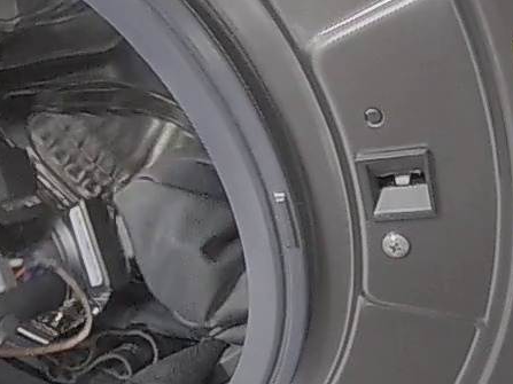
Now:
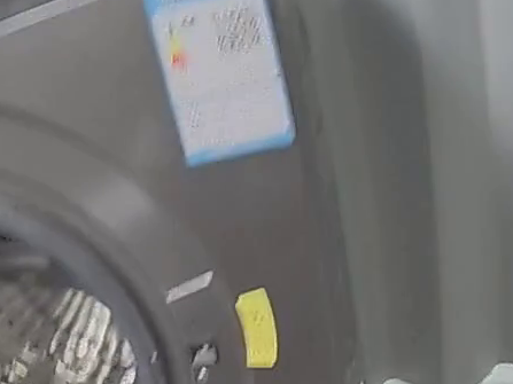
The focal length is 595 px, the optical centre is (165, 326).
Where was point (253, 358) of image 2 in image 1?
out of view
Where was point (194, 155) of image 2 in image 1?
out of view
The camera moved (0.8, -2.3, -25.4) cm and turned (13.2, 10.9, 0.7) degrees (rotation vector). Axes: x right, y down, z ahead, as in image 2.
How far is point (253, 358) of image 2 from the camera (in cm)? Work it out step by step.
In image 1: out of view, so can't triangulate
Estimated depth ≈ 42.4 cm
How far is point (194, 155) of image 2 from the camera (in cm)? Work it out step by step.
In image 1: out of view, so can't triangulate
Estimated depth ≈ 36.5 cm
